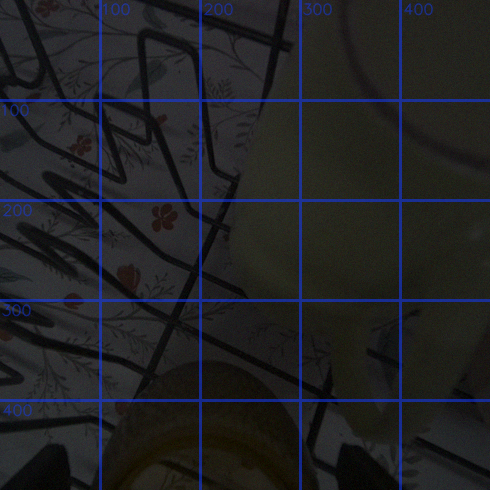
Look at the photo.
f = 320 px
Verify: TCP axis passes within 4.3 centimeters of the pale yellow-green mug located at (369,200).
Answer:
no
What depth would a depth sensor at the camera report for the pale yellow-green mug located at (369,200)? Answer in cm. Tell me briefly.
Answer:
About 6.5 centimeters.
